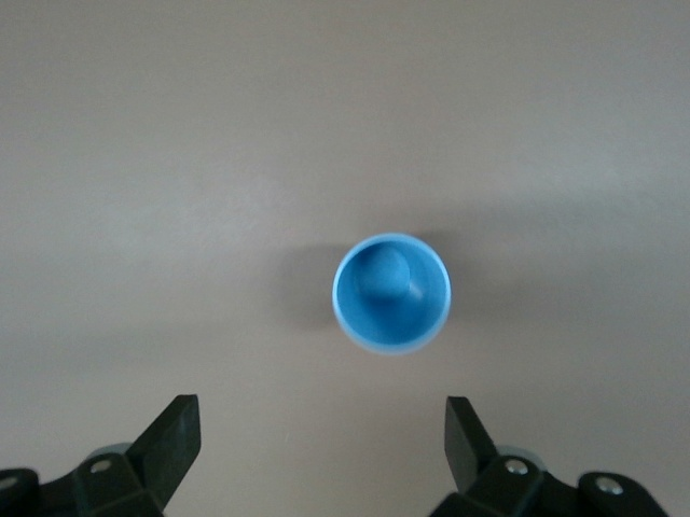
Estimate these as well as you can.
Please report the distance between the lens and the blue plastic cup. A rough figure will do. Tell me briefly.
38 cm or so.
